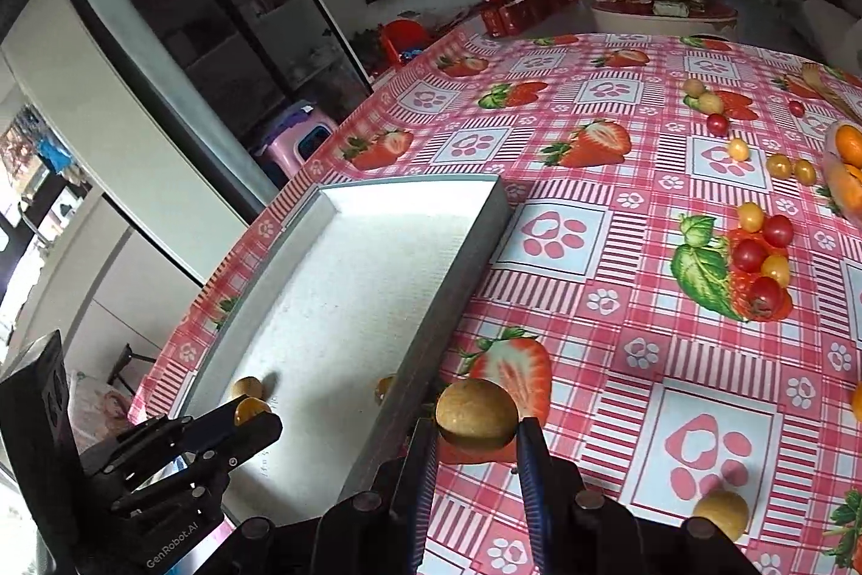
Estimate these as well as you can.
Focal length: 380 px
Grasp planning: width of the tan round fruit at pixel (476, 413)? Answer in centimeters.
Around 2.6 centimeters
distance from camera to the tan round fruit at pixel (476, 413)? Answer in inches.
Around 4.4 inches
